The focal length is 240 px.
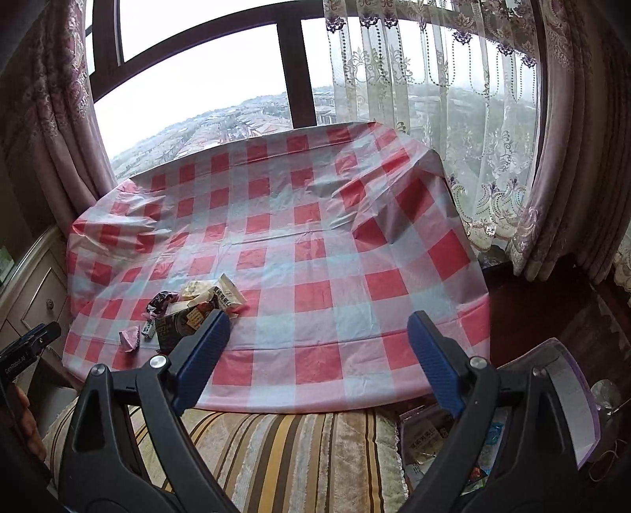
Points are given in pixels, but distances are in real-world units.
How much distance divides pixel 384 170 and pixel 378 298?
0.238 meters

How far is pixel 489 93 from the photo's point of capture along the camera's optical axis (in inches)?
22.31

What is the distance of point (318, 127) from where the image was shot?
0.610 metres

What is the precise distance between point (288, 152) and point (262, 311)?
0.428m

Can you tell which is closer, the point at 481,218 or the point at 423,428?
the point at 423,428

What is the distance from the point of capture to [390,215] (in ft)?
1.329

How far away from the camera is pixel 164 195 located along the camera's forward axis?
2.009ft

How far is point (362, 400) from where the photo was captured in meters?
0.226

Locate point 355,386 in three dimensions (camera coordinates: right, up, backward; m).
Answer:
(0.041, -0.160, -0.241)

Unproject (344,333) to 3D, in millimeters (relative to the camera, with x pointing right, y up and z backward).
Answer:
(32, -115, -302)

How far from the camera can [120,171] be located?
0.712m

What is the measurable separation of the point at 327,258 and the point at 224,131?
66.8 cm

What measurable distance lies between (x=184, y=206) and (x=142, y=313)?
13.30 inches

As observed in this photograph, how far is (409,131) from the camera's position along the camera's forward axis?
0.683 m

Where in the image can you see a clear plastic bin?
(568, 399)

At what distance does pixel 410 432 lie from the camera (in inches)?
10.42

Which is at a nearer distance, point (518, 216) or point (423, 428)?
point (423, 428)

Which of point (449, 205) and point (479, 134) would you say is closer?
point (449, 205)
